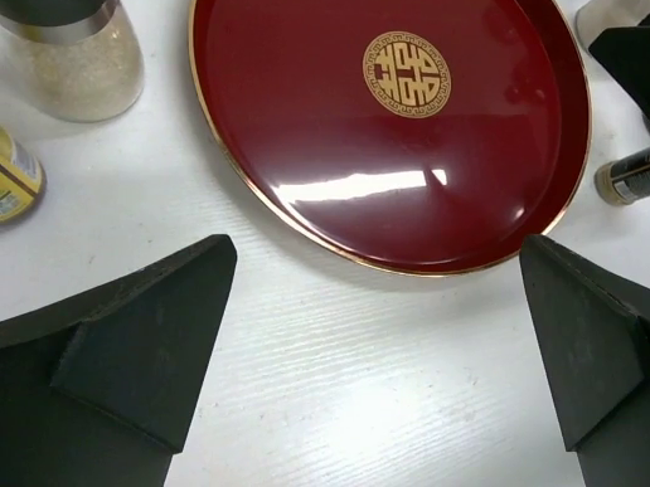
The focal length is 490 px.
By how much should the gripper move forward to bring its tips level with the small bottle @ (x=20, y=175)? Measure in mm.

About 69 mm

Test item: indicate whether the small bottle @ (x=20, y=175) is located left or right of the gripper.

Left

